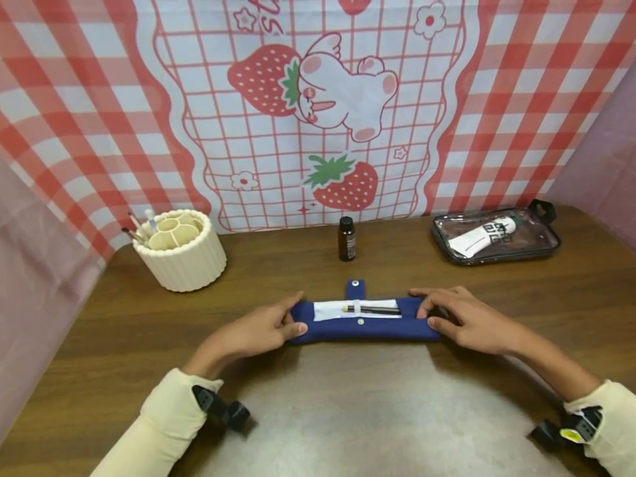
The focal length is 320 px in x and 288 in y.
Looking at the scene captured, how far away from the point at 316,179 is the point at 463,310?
1.158 ft

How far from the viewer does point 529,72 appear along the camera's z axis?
1.667 ft

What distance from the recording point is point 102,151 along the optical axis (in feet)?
1.709

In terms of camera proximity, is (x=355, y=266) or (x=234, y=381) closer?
(x=234, y=381)

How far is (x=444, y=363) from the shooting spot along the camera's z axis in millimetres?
450

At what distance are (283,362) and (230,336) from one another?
0.117m

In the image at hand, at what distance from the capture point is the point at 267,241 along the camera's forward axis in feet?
2.203

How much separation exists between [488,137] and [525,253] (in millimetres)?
249

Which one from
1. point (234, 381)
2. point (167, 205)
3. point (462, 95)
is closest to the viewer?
point (234, 381)

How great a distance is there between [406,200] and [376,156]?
15.7 cm

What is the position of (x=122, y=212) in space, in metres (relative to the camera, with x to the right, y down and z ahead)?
(-0.374, -0.055, 0.623)

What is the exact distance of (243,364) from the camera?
1.559 feet

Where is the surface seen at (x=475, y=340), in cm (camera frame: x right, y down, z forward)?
(19.5, 14.0, 39.0)

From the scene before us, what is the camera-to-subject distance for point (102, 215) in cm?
60.5

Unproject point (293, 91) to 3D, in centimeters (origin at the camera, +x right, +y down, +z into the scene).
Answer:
(-3.6, -23.9, 47.0)

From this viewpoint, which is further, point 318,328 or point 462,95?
point 462,95

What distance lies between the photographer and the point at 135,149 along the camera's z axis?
0.523 metres

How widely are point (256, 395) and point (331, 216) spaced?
39.4 cm

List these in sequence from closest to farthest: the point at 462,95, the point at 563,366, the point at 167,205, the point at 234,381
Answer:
1. the point at 563,366
2. the point at 234,381
3. the point at 462,95
4. the point at 167,205

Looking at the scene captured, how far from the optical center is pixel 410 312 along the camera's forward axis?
0.498 metres

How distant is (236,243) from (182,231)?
0.516 ft

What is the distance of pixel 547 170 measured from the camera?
652 millimetres

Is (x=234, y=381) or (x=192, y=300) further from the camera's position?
(x=192, y=300)
